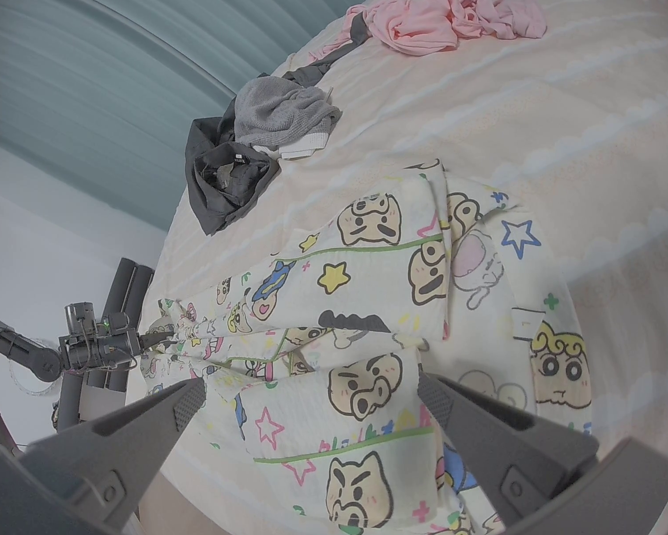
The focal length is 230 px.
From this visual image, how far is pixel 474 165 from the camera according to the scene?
152 mm

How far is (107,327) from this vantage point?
0.303 meters

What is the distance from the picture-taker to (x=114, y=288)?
4.776 ft

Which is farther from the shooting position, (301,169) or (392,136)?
(301,169)

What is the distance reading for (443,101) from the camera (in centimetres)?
18.8

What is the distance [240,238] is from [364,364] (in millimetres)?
283

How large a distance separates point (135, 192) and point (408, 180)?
2.445m

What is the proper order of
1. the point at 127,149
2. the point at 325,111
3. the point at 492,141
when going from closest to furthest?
the point at 492,141, the point at 325,111, the point at 127,149

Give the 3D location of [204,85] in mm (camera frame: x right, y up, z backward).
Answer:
(-770, 1147, -1038)

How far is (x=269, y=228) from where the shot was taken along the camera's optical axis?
292mm

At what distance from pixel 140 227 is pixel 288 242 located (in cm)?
252.1

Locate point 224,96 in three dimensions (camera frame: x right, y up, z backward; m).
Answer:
(-0.667, 1.100, -1.142)

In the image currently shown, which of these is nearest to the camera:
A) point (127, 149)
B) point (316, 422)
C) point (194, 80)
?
point (316, 422)

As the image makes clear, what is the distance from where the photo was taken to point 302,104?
289 mm

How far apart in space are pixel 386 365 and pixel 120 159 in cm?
229.9

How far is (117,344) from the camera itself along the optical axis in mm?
302

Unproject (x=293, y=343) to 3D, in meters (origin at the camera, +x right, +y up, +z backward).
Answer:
(-0.033, -0.063, -0.182)

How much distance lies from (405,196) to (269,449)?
7.59 inches

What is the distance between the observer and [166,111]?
3.645ft

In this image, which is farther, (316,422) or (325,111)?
(325,111)

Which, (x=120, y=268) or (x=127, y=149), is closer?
(x=127, y=149)

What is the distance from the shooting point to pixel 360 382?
4.92 inches

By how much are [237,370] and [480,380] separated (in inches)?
8.52
